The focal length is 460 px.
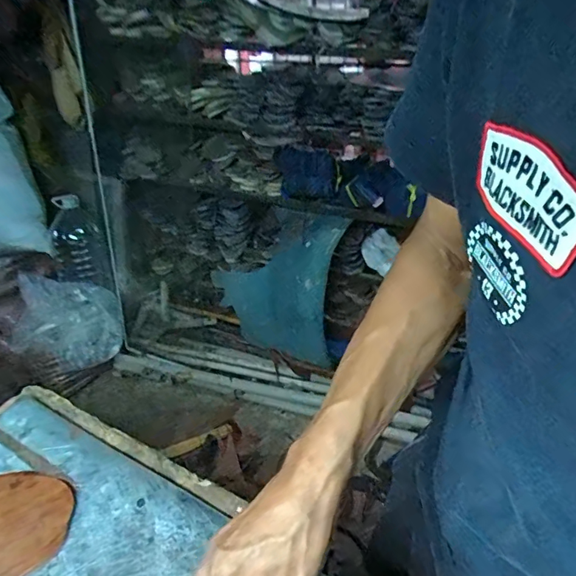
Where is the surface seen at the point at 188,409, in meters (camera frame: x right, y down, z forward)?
(-0.362, 0.439, 1.650)

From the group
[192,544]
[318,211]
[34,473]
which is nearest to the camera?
[192,544]

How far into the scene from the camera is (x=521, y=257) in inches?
8.83

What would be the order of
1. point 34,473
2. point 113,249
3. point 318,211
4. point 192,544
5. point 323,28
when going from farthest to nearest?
1. point 113,249
2. point 318,211
3. point 323,28
4. point 34,473
5. point 192,544

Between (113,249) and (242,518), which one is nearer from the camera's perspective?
(242,518)

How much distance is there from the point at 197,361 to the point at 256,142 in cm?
85.8

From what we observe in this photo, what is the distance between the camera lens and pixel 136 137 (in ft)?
5.101

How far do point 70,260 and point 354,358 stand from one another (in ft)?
5.266

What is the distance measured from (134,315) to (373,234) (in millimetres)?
1047

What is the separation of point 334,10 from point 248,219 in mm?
759

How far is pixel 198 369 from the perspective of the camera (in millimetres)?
1761

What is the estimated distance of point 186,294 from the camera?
1.849m

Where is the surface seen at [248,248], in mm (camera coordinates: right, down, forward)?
(-149, -149, 1701)

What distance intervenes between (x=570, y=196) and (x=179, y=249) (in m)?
1.704

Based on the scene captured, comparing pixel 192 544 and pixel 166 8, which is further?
pixel 166 8

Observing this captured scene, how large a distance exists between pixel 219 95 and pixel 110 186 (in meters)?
0.571

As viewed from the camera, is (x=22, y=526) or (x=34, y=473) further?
(x=34, y=473)

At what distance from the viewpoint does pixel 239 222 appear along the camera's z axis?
165.2 cm

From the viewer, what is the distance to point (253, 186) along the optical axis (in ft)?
5.107

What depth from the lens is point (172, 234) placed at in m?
1.767

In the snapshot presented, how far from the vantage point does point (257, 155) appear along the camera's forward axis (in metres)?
1.505

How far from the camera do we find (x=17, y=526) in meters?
0.397

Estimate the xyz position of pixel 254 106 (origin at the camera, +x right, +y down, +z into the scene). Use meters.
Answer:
(-0.101, -0.551, 1.384)
